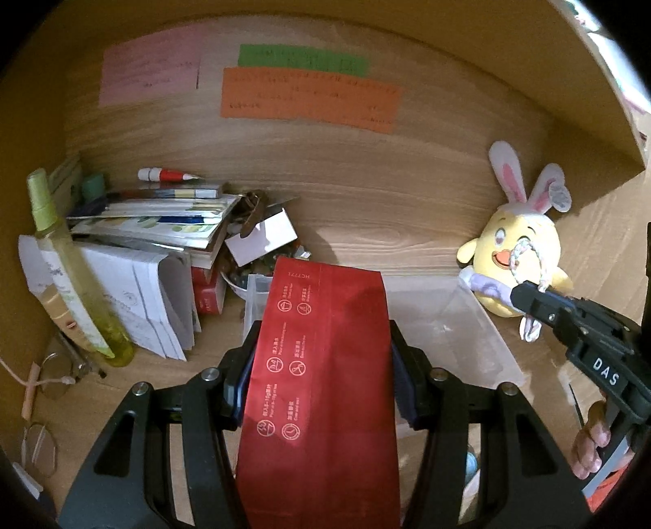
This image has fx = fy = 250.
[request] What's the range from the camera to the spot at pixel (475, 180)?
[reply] ~32.9 cm.
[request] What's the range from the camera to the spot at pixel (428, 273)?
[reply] ~43.2 cm.
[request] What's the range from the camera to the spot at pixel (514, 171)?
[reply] ~28.6 cm.
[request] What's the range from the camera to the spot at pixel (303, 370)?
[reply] ~8.1 cm.
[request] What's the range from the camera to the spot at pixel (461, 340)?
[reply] ~27.3 cm.
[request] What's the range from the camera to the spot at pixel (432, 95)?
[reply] ~24.5 cm.
